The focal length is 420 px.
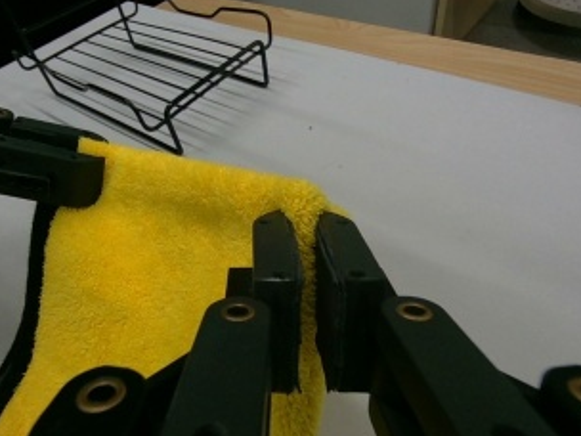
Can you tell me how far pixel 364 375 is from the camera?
79 mm

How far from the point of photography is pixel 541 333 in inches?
7.84

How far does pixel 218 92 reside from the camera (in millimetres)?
372

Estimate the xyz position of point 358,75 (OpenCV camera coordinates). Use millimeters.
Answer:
(58, -123, 363)

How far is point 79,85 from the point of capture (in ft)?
1.357

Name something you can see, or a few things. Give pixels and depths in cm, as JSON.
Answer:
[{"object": "cloth", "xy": [146, 266], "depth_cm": 15.8}, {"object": "rack", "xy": [165, 65], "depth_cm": 41.8}]

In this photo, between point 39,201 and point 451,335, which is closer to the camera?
point 451,335

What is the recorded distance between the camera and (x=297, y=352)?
0.262ft

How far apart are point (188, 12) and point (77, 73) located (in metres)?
0.184

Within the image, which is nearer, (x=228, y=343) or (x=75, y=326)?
(x=228, y=343)

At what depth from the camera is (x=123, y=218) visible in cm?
16.6

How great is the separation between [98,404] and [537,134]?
31.6 cm

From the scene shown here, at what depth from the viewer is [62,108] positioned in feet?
1.274

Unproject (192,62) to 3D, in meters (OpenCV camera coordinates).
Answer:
(-0.100, -0.158, 0.414)

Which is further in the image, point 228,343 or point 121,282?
point 121,282

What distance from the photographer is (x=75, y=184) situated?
0.165 meters

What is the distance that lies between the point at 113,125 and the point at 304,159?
0.181 metres

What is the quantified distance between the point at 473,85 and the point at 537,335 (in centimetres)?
21.2
